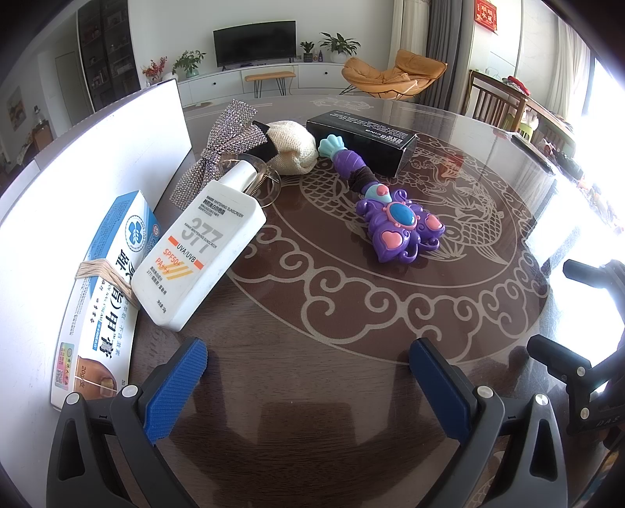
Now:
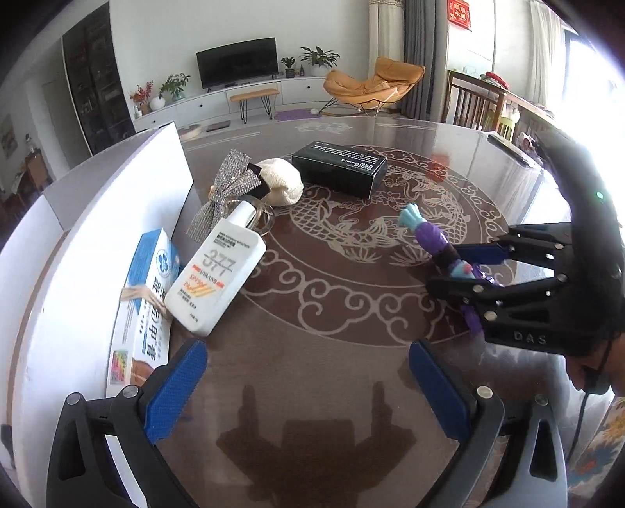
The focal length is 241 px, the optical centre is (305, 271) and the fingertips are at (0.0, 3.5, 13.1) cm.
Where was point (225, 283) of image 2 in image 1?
[206, 263]
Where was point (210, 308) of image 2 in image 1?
[183, 294]
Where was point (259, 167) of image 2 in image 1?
[266, 126]
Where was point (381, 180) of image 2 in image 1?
[408, 160]
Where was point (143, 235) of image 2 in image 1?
[117, 198]
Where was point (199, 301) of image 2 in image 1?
[171, 284]
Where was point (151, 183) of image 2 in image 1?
[137, 138]
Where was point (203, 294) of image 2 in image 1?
[177, 275]
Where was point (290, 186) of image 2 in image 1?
[303, 152]
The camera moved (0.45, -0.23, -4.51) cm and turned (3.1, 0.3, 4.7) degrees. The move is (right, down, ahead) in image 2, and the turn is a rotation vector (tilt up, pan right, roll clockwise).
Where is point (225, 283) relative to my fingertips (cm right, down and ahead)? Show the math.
Same point in image 1: (206, 263)
Lens distortion: too large to triangulate
Estimated depth ≈ 15.5 cm
Right of the camera ≈ -5.4 cm
Down from the camera ≈ 0.9 cm
Offset = (right, down, depth) − fingertips = (-5.4, 0.9, 15.5) − (0.0, 3.5, 13.1) = (-5.4, -2.6, 2.4) cm
Between the fingers? no
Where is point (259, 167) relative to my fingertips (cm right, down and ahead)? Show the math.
Same point in image 1: (266, 126)
Lens distortion: too large to triangulate
Estimated depth ≈ 21.1 cm
Right of the camera ≈ -4.4 cm
Down from the camera ≈ -9.8 cm
Offset = (right, down, depth) − fingertips = (-4.4, -9.8, 21.1) − (0.0, 3.5, 13.1) = (-4.4, -13.3, 8.0) cm
Between the fingers? no
